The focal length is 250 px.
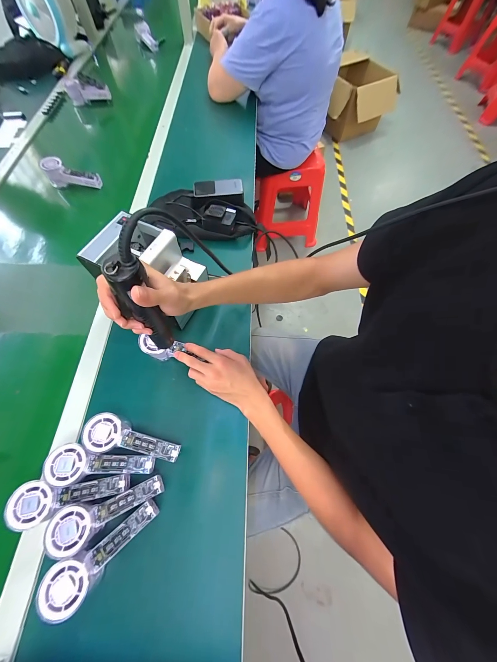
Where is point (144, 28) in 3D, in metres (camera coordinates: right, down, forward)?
(-0.505, -1.466, 1.168)

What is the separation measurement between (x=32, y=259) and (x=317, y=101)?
3.787 ft

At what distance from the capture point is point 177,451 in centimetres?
40.1

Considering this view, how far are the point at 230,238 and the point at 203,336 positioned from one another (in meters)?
0.271

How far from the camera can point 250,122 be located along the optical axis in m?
1.028

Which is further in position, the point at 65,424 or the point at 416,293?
the point at 65,424

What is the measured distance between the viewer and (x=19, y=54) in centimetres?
100.8

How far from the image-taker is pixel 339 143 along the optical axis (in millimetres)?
2101

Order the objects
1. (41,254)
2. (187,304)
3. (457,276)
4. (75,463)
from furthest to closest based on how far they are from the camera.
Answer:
(41,254), (75,463), (187,304), (457,276)

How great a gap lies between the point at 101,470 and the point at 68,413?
0.477 feet

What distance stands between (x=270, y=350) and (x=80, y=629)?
1.950 feet

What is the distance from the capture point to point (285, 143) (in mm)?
1047

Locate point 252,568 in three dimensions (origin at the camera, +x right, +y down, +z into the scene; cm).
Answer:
(1.6, 95.2, 99.5)

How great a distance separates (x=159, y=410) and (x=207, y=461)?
0.127 meters

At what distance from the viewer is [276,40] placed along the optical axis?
753mm

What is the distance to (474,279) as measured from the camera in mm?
203

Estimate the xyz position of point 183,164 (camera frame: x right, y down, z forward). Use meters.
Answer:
(-0.323, -0.818, 1.193)

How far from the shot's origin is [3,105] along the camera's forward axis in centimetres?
113.9

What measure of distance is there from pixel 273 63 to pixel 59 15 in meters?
1.055

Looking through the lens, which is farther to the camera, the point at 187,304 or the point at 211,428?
the point at 211,428

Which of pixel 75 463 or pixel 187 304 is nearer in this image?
pixel 187 304

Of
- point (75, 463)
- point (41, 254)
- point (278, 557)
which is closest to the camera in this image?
point (75, 463)

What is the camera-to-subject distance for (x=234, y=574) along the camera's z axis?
1.278ft
